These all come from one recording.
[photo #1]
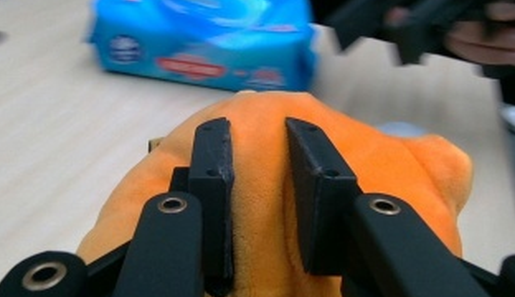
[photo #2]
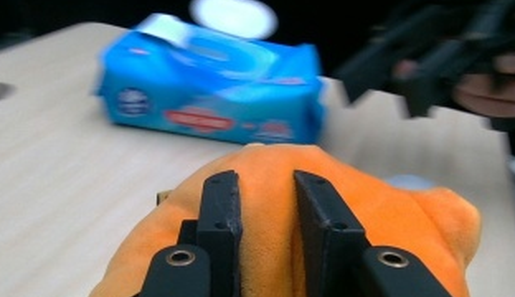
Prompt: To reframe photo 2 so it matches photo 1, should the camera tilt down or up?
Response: down

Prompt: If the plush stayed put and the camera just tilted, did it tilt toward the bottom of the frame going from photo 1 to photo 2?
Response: no

